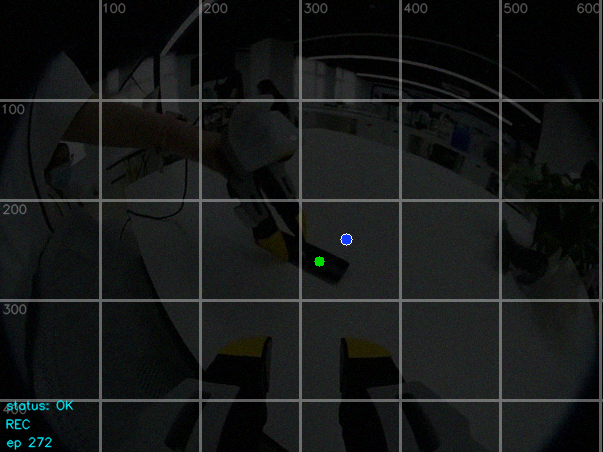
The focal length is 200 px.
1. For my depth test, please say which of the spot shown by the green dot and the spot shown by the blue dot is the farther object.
The spot shown by the blue dot
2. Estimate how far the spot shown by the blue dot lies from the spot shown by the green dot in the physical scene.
8.1 centimeters
